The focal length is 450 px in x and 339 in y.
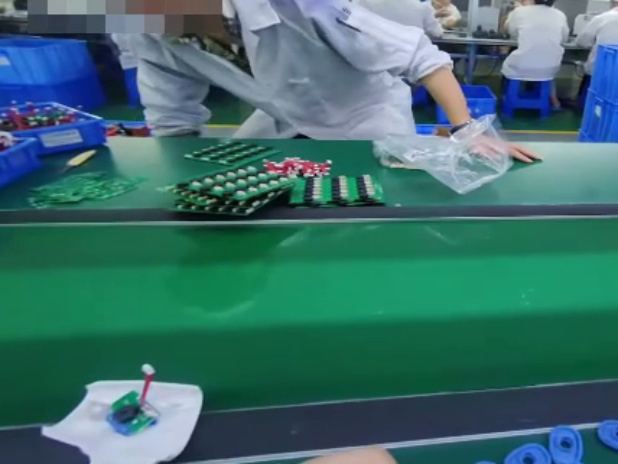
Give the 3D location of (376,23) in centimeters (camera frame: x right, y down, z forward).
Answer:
(10.4, -50.7, 79.5)

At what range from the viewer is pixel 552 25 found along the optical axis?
2480 millimetres

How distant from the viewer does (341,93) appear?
102.3 centimetres

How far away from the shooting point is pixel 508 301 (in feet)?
3.033

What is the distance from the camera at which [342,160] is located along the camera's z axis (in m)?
0.832

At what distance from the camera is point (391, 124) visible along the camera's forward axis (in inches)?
45.30

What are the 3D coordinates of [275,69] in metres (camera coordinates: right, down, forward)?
(-0.073, -0.426, 0.942)

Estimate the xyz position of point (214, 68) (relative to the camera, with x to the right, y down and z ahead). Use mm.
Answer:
(-189, -440, 1008)

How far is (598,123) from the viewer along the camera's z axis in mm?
1703

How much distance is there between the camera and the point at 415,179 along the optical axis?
2.584 ft

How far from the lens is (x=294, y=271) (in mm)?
1183

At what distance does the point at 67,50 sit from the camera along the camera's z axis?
3715 millimetres
